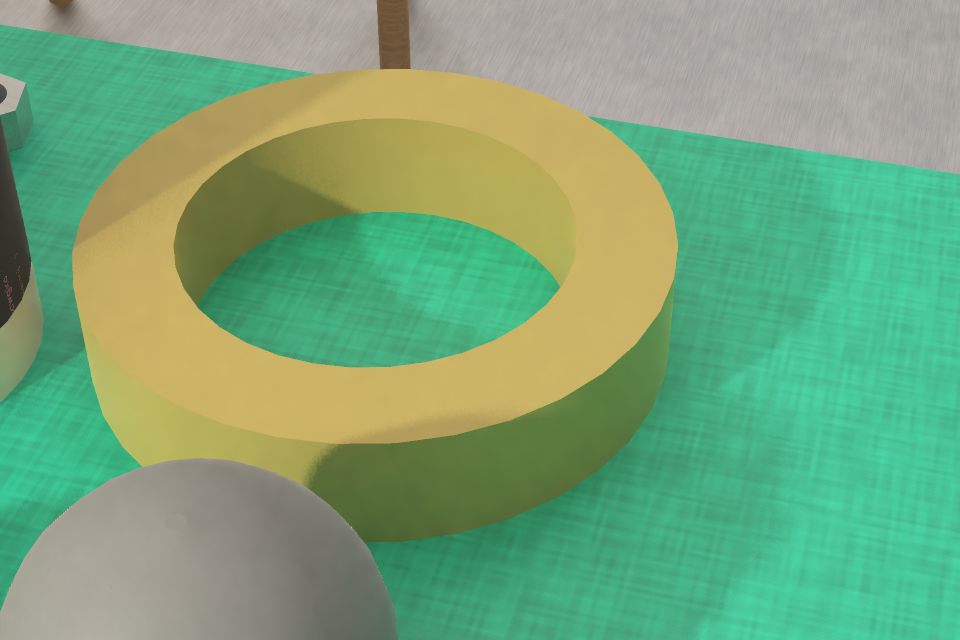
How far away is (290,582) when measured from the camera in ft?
0.75

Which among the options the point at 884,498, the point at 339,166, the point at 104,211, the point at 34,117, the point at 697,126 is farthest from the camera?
the point at 697,126

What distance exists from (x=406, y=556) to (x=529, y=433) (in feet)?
0.10

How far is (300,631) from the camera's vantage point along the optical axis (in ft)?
0.74

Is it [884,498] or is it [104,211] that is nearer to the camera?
[884,498]

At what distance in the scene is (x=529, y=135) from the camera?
0.35 meters

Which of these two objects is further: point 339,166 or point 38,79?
point 38,79

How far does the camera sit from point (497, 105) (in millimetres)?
362

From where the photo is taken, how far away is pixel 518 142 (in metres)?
0.35

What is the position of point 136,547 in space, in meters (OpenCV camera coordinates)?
(-0.045, 0.030, 0.228)

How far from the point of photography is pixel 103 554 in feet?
0.75

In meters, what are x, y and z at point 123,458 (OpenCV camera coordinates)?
(-0.065, 0.025, 0.319)

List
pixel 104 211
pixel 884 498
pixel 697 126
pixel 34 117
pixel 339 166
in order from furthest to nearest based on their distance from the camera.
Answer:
pixel 697 126
pixel 34 117
pixel 339 166
pixel 104 211
pixel 884 498

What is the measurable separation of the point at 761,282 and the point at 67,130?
16.1 cm

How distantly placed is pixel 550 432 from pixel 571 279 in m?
0.03

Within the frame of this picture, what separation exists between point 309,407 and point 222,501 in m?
0.06

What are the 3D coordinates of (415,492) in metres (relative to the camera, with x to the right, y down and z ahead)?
(-0.011, 0.029, 0.296)

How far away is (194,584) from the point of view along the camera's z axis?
0.22 m

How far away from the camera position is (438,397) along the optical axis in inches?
11.64

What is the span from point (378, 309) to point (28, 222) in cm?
8.1

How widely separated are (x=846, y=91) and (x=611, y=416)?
1564 mm

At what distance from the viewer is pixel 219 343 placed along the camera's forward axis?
1.005ft

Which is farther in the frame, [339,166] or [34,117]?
[34,117]
